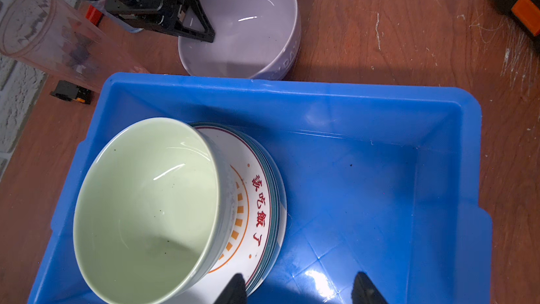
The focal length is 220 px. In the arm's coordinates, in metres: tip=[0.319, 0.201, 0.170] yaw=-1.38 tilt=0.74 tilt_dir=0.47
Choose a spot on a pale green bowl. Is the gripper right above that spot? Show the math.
Pale green bowl: at (147, 206)
Where the gripper would land: (331, 243)
Offset right in the image ≈ -0.201 m
Offset up in the image ≈ 0.038 m
Image right, in the arm's axes = (cos(yaw), sin(yaw)) = (cos(-1.38), sin(-1.38)) = (0.190, -0.982)
Image up, in the arm's axes = (-sin(yaw), cos(yaw)) = (0.982, 0.190)
Move = offset right × image right + offset up × image up = -0.201 × (0.190, -0.982) + 0.038 × (0.982, 0.190) = (-0.001, 0.205) m
New position = tip + move = (0.319, 0.201) + (-0.001, 0.205) = (0.318, 0.406) m
Length of the move = √((-0.001)² + 0.205²) = 0.205 m
Lined up (within 0.02 m)? 0.205 ≥ 0.02, so no
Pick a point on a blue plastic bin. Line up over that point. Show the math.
Blue plastic bin: at (286, 92)
Where the gripper would land: (331, 243)
Offset right in the image ≈ -0.025 m
Offset up in the image ≈ 0.125 m
Image right, in the arm's axes = (cos(yaw), sin(yaw)) = (cos(-1.38), sin(-1.38)) = (0.190, -0.982)
Image up, in the arm's axes = (-sin(yaw), cos(yaw)) = (0.982, 0.190)
Move = offset right × image right + offset up × image up = -0.025 × (0.190, -0.982) + 0.125 × (0.982, 0.190) = (0.118, 0.048) m
New position = tip + move = (0.319, 0.201) + (0.118, 0.048) = (0.437, 0.249) m
Length of the move = √(0.118² + 0.048²) = 0.127 m
Lined up already (within 0.02 m)? 0.127 ≥ 0.02, so no
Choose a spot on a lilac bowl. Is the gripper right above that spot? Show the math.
Lilac bowl: at (248, 22)
Where the gripper would land: (331, 243)
Offset right in the image ≈ -0.109 m
Offset up in the image ≈ 0.289 m
Image right, in the arm's axes = (cos(yaw), sin(yaw)) = (cos(-1.38), sin(-1.38)) = (0.190, -0.982)
Image up, in the arm's axes = (-sin(yaw), cos(yaw)) = (0.982, 0.190)
Move = offset right × image right + offset up × image up = -0.109 × (0.190, -0.982) + 0.289 × (0.982, 0.190) = (0.263, 0.162) m
New position = tip + move = (0.319, 0.201) + (0.263, 0.162) = (0.582, 0.363) m
Length of the move = √(0.263² + 0.162²) = 0.309 m
Lined up (within 0.02 m)? 0.309 ≥ 0.02, so no
